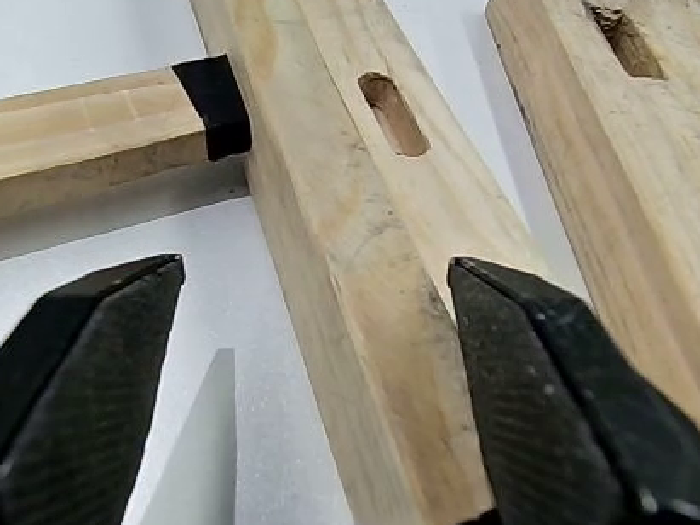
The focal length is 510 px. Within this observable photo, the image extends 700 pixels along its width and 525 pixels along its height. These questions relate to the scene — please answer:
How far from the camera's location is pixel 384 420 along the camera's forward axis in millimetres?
90

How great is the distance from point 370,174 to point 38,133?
0.259ft

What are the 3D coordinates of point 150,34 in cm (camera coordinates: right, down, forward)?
(-6.7, -7.7, 16.9)

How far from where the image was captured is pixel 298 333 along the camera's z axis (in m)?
0.120

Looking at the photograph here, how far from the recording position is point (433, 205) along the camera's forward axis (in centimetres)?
12.7

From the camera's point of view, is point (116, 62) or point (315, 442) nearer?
point (315, 442)

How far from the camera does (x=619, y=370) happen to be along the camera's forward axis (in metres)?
0.062

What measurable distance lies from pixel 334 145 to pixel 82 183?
0.203 feet

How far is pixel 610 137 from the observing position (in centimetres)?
14.0

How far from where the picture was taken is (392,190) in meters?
0.126

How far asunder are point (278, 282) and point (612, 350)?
82mm

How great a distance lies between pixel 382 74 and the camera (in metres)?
0.147

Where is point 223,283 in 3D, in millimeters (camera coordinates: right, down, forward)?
(-32, 5, 128)

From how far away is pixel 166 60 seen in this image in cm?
16.5

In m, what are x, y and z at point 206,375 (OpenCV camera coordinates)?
(-0.032, 0.026, 0.116)

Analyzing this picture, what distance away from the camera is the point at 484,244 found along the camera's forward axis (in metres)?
0.124

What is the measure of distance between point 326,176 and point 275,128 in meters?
0.019

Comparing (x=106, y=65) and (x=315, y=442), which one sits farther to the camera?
(x=106, y=65)

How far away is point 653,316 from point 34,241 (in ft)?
0.484

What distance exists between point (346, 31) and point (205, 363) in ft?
0.345

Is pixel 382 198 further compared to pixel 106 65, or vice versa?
pixel 106 65
